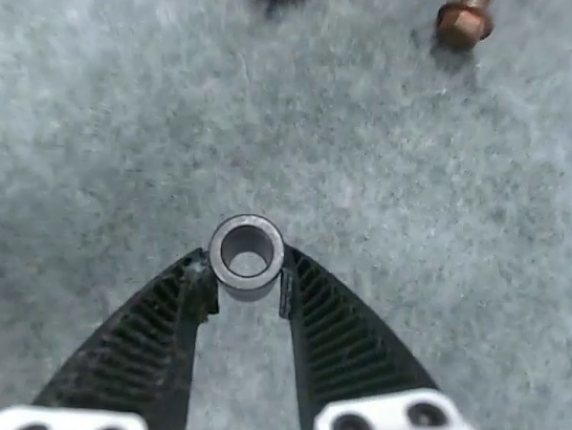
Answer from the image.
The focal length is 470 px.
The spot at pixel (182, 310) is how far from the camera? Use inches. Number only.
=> 4.1
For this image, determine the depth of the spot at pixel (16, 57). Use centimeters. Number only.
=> 15.8
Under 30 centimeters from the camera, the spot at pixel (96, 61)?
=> Yes
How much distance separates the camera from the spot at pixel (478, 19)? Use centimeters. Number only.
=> 16.4
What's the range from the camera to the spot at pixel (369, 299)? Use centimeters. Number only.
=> 18.2
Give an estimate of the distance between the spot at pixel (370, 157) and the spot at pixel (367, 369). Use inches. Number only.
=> 4.0
